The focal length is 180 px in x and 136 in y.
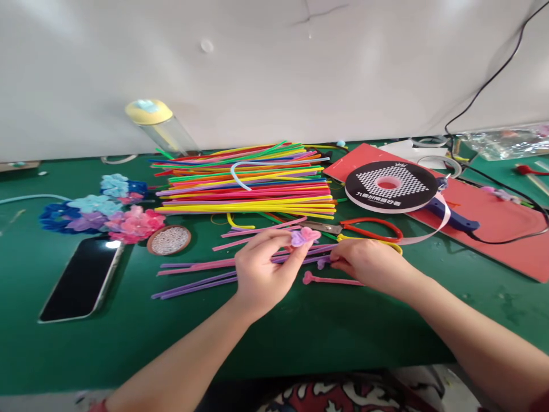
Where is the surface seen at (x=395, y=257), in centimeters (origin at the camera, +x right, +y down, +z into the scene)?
(13.8, 7.9, 19.0)

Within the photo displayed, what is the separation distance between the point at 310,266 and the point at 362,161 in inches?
12.17

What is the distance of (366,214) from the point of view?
1.035 ft

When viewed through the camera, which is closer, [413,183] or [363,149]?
[413,183]

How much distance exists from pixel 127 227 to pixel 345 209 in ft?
1.218

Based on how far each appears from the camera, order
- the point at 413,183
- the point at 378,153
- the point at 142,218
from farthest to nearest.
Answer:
1. the point at 378,153
2. the point at 142,218
3. the point at 413,183

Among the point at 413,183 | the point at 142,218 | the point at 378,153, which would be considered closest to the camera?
the point at 413,183

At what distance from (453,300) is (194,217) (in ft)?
1.333

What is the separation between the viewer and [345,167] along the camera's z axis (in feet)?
1.232

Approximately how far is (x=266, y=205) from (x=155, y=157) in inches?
15.76

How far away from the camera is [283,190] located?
34.7 cm

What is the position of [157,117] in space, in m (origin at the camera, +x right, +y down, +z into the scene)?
(-0.200, -0.202, 0.334)

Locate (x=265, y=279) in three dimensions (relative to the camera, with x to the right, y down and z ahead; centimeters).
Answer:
(-0.7, 9.1, 17.0)

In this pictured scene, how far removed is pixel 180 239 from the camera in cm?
33.5

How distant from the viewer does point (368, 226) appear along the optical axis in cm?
29.9

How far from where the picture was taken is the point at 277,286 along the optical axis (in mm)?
174

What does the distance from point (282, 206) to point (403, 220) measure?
0.224m

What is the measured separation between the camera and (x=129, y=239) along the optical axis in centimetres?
32.8

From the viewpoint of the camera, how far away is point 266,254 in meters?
0.177

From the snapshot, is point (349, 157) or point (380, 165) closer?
point (380, 165)

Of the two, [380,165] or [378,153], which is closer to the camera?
[380,165]

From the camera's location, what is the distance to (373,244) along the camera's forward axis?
20.3 cm

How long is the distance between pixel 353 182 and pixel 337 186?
0.130 feet
